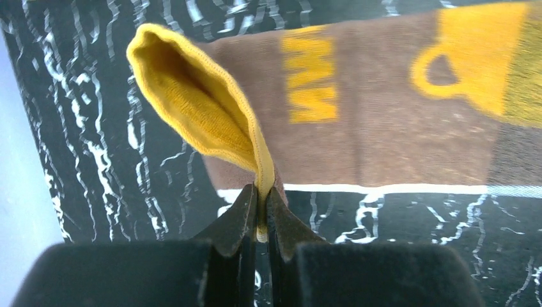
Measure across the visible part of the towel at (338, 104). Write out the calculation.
Physical size ~ 12.4 cm
Opposite edges: (334, 23), (343, 183)
Apparent size = sqrt((343 - 334)**2 + (183 - 23)**2) = 160 px
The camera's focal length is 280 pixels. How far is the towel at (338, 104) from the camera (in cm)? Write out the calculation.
Depth = focal length * physical size / apparent size = 280 * 12.4 / 160 = 21.7 cm
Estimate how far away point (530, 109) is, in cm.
17.7
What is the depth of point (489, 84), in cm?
18.0
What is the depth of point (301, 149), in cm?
23.5
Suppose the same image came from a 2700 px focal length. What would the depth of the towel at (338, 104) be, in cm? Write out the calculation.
Depth = focal length * physical size / apparent size = 2700 * 12.4 / 160 = 209.2 cm
